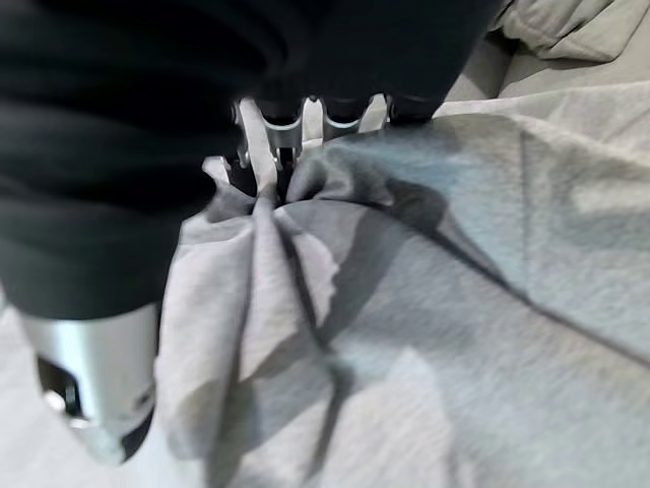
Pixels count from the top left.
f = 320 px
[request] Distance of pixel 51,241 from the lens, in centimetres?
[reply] About 4.9 centimetres from the camera.
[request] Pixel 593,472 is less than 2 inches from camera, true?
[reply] no
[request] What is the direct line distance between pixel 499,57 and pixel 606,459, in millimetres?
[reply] ~531 millimetres
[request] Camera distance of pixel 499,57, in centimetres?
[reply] The depth is 45.4 centimetres.
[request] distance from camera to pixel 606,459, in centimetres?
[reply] About 9.3 centimetres.
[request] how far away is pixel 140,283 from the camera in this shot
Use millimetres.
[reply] Maybe 61 millimetres.
